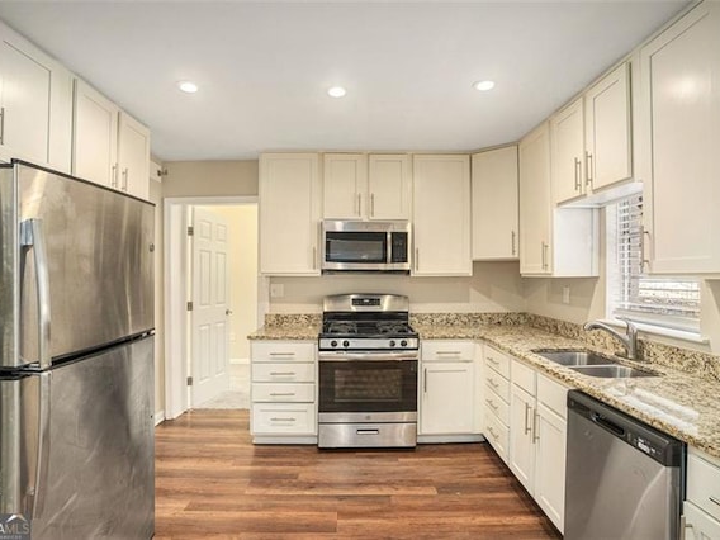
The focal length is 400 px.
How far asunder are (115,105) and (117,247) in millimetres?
1247

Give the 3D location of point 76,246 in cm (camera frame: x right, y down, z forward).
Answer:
(-103, -8, 143)

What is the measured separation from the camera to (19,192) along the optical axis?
1.23m

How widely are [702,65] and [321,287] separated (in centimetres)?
287

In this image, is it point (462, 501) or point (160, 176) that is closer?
point (462, 501)

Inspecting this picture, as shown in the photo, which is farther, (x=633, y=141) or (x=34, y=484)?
(x=633, y=141)

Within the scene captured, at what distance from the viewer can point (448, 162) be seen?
341cm

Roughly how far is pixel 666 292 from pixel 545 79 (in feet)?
4.36

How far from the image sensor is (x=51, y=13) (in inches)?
63.0

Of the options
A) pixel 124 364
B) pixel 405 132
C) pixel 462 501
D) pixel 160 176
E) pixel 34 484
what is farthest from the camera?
pixel 160 176

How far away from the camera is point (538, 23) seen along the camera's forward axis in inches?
65.1

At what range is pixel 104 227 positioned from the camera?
62.2 inches

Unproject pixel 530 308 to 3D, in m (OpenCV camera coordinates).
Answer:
(1.54, 0.35, 3.59)

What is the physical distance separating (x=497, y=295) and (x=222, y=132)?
2734 mm

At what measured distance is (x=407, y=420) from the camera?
3.04 m

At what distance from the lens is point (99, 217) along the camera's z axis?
5.09 feet

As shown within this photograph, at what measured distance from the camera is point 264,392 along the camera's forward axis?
3.08 m

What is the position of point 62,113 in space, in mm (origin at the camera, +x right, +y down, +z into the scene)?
(-1491, -785, 1974)

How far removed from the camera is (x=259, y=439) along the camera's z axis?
3.14 m

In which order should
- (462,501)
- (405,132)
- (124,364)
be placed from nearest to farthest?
(124,364)
(462,501)
(405,132)

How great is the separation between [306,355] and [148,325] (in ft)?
4.51

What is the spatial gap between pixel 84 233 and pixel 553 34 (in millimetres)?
2091
